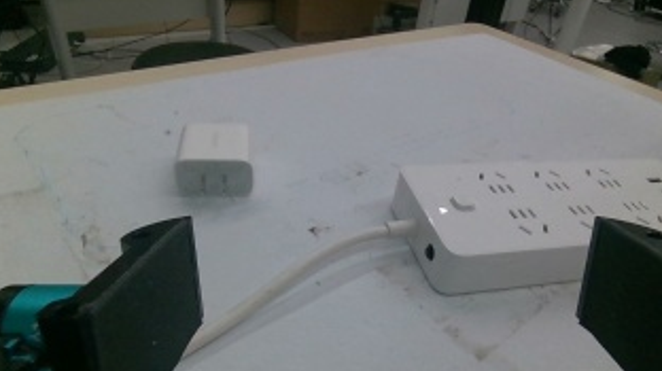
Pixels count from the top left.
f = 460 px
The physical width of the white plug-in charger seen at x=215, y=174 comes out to 4.2 centimeters.
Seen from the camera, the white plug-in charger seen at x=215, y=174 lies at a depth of 28.4 centimeters.
